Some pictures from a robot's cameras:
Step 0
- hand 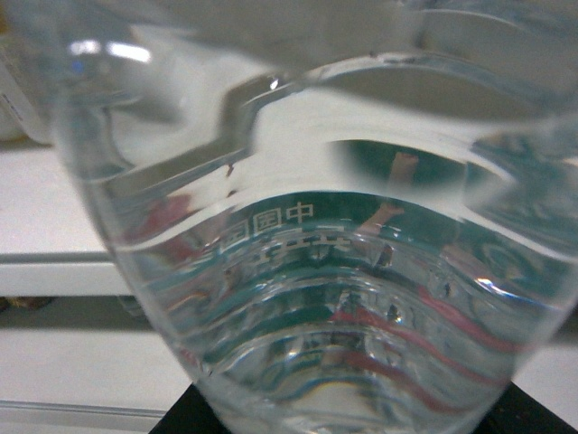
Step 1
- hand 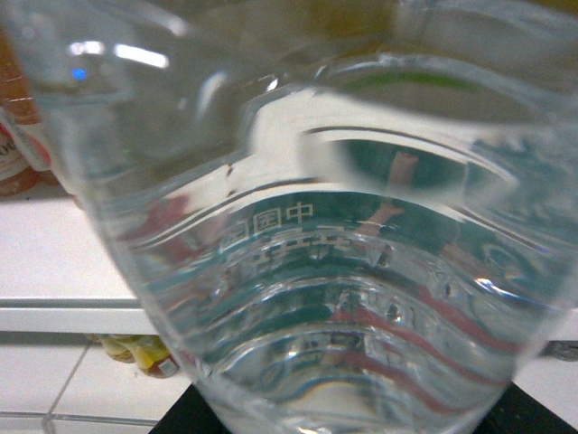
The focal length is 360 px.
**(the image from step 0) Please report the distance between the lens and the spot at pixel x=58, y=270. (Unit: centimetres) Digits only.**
26.2

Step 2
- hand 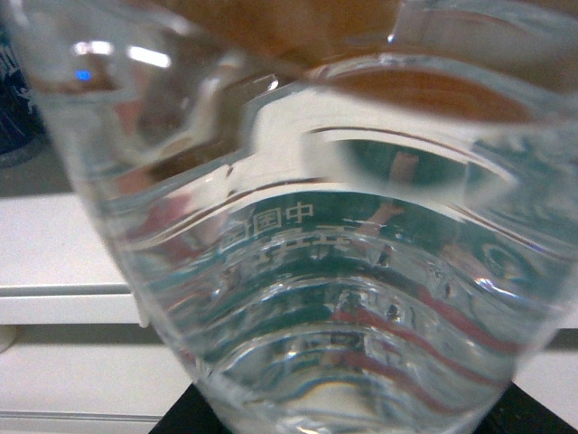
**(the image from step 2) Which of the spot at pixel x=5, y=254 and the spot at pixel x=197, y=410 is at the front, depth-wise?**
spot at pixel x=197, y=410

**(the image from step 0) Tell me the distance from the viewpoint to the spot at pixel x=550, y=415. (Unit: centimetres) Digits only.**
6.0

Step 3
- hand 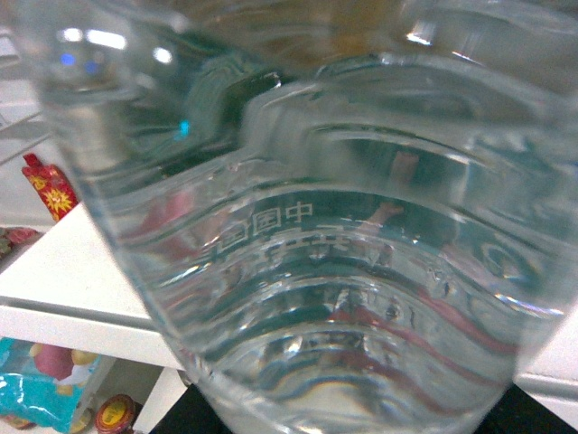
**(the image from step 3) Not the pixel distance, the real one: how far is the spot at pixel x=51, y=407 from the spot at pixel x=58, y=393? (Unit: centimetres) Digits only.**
1.8

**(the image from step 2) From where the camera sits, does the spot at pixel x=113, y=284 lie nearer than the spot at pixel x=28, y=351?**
Yep

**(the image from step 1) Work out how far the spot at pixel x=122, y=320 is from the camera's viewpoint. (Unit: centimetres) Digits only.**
30.0

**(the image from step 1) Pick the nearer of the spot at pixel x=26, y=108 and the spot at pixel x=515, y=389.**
spot at pixel x=515, y=389

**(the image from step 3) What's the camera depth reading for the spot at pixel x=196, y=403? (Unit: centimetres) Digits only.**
6.4

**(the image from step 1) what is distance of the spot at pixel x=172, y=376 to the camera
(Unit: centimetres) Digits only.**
54.1

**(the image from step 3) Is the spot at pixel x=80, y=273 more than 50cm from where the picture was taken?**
Nope

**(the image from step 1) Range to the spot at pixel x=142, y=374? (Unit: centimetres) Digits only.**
55.2

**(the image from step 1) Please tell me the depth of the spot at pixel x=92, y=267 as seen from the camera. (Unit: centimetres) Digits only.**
33.0

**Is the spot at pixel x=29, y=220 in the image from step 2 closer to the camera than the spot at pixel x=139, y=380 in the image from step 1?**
Yep

